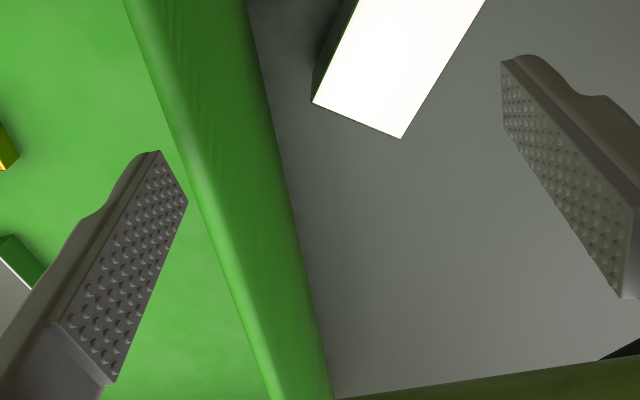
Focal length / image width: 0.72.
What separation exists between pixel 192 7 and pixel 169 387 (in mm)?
446

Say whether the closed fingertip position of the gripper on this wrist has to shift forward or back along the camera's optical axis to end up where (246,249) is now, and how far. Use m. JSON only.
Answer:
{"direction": "forward", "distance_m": 0.073}

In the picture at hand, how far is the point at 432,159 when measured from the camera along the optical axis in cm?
34.4

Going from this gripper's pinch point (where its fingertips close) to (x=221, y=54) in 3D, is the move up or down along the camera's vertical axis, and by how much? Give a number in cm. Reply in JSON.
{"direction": "up", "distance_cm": 4.7}

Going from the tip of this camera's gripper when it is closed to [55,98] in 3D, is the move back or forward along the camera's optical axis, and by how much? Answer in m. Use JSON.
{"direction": "forward", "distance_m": 0.164}

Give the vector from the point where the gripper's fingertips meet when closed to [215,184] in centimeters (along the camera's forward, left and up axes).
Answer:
(3.7, 4.4, -1.3)

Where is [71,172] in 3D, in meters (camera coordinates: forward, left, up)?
(0.344, 0.184, 0.020)

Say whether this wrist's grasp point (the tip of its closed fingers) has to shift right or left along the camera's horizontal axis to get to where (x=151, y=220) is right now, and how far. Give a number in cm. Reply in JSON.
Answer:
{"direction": "left", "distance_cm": 5.1}

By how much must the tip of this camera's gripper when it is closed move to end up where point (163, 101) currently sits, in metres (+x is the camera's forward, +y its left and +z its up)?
(0.014, 0.056, 0.015)

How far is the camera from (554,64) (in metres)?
0.301

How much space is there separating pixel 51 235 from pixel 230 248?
0.256 m

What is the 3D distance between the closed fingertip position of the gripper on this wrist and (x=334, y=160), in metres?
0.201

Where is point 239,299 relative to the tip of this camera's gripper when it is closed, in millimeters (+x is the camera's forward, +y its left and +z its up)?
(72, 40, -65)

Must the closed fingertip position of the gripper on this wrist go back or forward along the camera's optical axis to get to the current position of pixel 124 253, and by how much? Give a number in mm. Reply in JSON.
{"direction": "back", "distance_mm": 28}

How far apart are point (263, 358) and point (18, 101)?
0.238 meters

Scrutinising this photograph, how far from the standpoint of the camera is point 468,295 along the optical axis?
0.429 m

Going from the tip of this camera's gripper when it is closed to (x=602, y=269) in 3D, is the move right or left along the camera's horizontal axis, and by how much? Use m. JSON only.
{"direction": "right", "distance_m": 0.053}

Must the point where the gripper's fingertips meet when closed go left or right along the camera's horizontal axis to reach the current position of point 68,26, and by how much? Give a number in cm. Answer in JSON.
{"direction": "left", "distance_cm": 15.5}

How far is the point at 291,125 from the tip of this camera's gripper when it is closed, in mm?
189

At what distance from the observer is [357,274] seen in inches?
16.34
